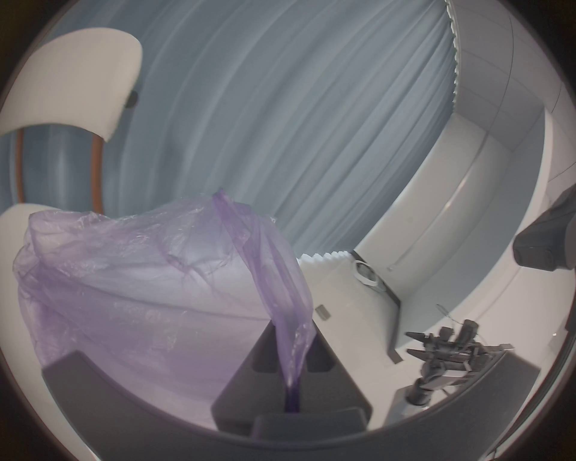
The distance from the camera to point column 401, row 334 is 1046 millimeters.
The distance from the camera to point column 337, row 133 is 610 millimeters.
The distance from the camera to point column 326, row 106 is 491 millimeters.
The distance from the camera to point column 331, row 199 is 970 millimeters.
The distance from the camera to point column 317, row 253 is 1552 millimeters.
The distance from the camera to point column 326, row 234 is 1312 millimeters.
